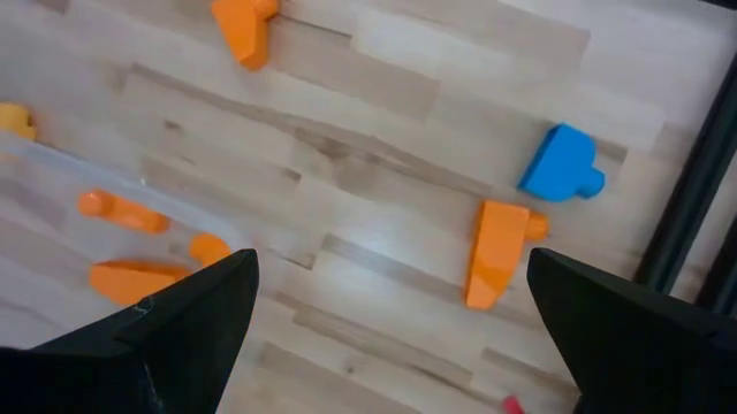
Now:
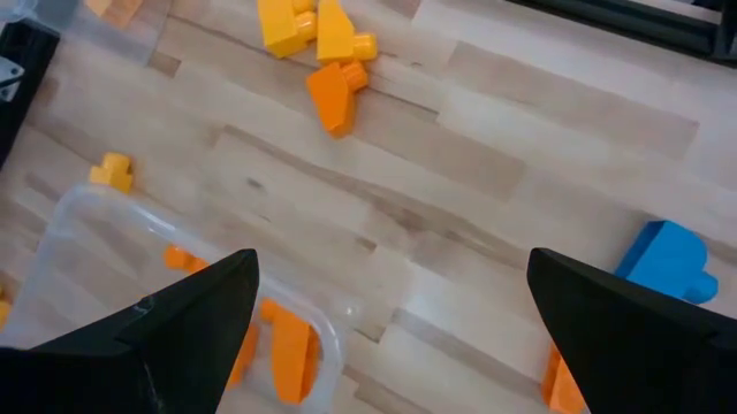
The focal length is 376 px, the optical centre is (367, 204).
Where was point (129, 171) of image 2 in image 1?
[30, 123]
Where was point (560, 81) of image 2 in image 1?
out of view
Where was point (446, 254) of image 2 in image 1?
[369, 178]
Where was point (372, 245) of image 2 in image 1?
[297, 176]
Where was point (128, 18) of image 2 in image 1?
out of view
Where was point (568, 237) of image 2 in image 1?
[480, 150]
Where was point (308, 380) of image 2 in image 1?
hidden
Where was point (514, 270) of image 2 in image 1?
[433, 186]
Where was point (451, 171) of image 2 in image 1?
[369, 96]
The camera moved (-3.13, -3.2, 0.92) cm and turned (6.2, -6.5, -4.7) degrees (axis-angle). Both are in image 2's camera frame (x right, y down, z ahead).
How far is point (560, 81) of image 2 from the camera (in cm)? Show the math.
In image 1: out of view, so can't triangulate
Depth by eye ≈ 34.7 cm
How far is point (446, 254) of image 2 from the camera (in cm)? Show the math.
In image 1: (369, 178)
Lens distortion: small
Without the rotation = (369, 178) rotated by (-6.2, 6.5, 4.7) degrees = (412, 221)
Disparity in x = 412 - 446 = -34 px
Pixels from centre = 412 - 367 = 45 px
Depth = (focal length × move right - pixels from centre × move ahead) / disparity = (376 × (-3.13) - 45 × 0.92) / (-34) = (-1176.88 - 41.4) / (-34) = -1218.28 / (-34) = 35.8 cm
